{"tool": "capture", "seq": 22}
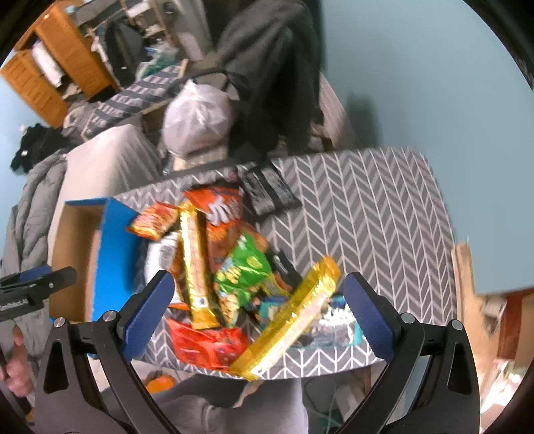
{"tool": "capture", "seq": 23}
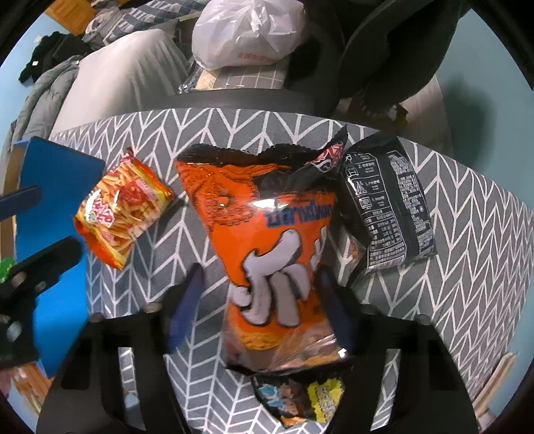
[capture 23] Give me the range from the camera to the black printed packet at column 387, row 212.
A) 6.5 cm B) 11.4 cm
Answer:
B
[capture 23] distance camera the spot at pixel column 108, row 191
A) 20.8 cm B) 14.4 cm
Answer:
B
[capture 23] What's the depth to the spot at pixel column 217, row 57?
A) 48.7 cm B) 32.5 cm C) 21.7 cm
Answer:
B
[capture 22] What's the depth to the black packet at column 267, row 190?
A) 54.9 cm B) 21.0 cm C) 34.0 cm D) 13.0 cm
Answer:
C
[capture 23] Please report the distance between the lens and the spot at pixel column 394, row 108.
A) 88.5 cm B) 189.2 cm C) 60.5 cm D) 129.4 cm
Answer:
C
